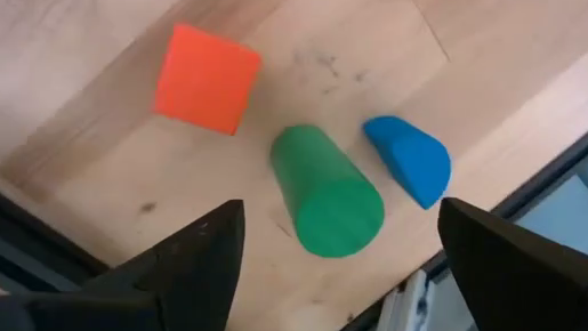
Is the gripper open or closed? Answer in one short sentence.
The gripper is open.
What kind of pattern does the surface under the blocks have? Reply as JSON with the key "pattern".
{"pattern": "wood grain"}
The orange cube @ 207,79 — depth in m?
0.122 m
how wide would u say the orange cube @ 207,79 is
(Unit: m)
0.029 m
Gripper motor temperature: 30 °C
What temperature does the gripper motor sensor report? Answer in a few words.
30 °C
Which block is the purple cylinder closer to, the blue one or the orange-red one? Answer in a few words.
The blue one, but the cylinder is green.
